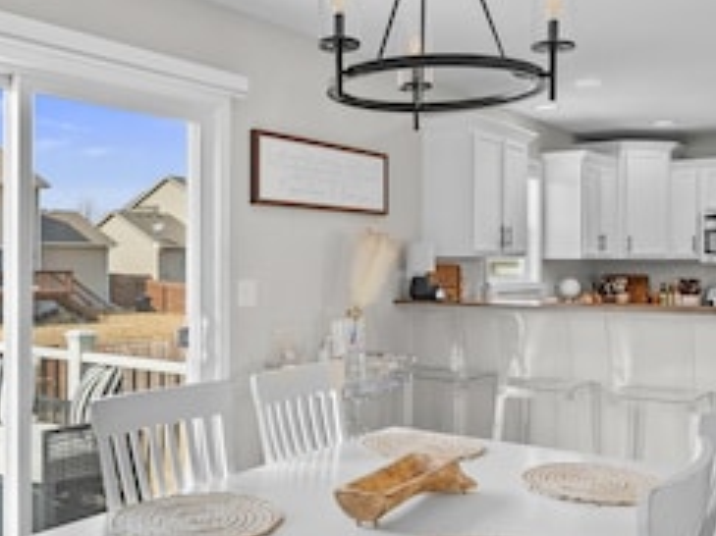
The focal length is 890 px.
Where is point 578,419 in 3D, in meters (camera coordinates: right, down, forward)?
(1.09, 0.76, 4.54)

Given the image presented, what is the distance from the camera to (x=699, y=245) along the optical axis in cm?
729

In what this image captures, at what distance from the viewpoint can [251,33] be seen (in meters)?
3.87

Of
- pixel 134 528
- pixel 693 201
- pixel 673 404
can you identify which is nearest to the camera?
pixel 134 528

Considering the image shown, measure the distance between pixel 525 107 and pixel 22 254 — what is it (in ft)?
13.7

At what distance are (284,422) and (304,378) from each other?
0.58 ft

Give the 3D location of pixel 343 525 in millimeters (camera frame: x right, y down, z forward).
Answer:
(-39, 575, 1982)

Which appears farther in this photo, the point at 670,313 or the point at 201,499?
the point at 670,313

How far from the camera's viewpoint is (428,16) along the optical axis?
13.2ft

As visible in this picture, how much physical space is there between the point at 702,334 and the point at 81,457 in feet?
9.18

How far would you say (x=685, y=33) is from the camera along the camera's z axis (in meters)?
4.31

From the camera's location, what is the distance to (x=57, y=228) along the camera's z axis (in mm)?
3093

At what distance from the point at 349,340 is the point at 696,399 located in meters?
1.59

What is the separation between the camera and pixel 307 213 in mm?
4202

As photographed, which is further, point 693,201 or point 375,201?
point 693,201

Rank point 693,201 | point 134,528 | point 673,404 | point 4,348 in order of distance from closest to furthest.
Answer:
point 134,528, point 4,348, point 673,404, point 693,201

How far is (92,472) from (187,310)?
2.50ft

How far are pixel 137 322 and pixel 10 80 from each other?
1032mm

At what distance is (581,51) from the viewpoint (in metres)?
4.68

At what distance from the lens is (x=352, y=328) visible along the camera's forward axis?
432 centimetres

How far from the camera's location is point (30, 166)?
9.62ft

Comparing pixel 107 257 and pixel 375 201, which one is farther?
pixel 375 201

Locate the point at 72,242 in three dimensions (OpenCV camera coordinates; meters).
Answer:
(-1.04, -0.09, 3.14)
